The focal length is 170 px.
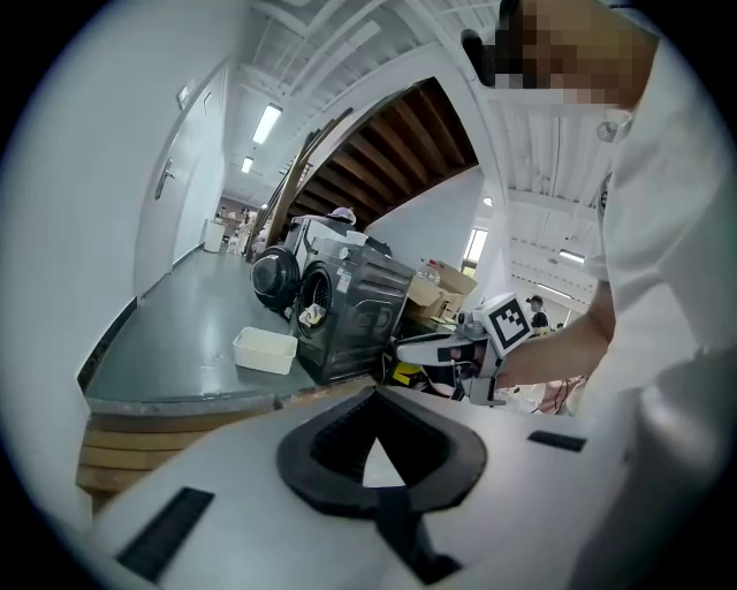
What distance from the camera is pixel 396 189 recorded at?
2.257 meters

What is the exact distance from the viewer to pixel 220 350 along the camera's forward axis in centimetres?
87.5

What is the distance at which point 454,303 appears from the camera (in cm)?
149.3

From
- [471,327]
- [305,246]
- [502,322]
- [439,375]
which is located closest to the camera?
[502,322]

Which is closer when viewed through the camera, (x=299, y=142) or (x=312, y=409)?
(x=312, y=409)

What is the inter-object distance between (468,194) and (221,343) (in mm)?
2897

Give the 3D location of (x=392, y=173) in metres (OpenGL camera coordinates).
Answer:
(0.274, 1.574, -1.920)

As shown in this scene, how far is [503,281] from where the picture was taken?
383.5 cm

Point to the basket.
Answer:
(266, 350)

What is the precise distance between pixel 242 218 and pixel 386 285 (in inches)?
210.67

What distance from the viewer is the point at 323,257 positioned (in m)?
1.039

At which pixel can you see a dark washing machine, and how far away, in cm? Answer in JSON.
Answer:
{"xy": [352, 318], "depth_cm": 94.8}

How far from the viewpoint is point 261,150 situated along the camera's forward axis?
9.027ft

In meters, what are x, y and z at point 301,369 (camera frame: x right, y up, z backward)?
(-0.459, -0.477, -1.061)

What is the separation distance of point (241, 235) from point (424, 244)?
187.75 inches

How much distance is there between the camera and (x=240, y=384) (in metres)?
0.735

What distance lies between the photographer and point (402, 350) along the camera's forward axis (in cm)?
23.6

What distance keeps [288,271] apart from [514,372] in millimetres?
1307

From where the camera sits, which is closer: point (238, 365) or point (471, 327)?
point (471, 327)
